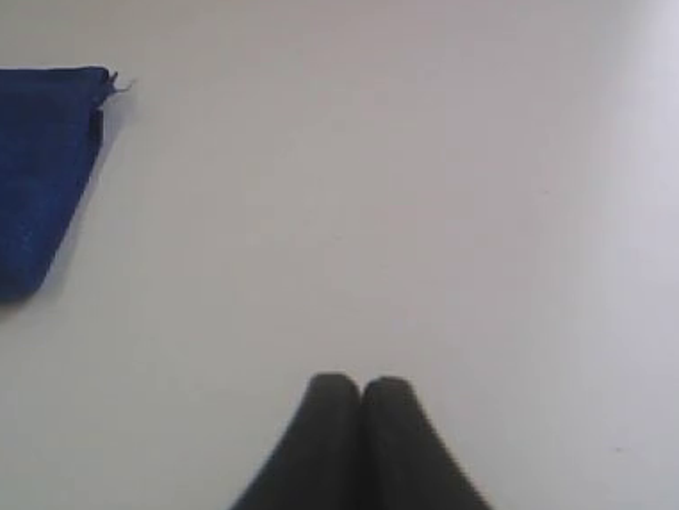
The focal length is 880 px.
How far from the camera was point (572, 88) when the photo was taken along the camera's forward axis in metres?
0.51

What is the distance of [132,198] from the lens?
423 millimetres

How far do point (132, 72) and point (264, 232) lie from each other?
17.7 cm

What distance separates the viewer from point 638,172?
0.45 metres

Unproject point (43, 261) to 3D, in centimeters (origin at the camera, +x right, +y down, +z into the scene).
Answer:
(-12.5, 0.2, 37.7)

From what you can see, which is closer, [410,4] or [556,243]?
[556,243]

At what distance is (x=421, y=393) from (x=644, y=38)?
1.135ft

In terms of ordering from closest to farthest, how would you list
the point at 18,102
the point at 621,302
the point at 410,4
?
the point at 621,302, the point at 18,102, the point at 410,4

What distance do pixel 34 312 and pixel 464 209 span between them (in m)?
0.20

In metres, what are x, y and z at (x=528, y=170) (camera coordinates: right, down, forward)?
(0.097, -0.043, 0.446)

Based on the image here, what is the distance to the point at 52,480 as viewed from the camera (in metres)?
0.30

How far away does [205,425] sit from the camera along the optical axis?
0.32 metres

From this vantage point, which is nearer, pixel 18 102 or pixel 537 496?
pixel 537 496

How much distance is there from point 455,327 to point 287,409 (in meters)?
0.08

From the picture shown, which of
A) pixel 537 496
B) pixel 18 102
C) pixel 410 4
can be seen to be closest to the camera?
pixel 537 496

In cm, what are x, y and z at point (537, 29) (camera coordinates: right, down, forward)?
(13.1, -14.9, 57.4)

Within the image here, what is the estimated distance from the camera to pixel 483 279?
381 mm

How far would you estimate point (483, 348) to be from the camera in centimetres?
34.9

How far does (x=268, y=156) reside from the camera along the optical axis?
453 mm

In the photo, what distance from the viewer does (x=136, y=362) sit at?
1.123ft

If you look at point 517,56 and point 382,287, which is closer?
point 382,287

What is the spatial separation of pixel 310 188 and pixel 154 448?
0.541ft

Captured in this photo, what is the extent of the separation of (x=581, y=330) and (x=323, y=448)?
281 mm
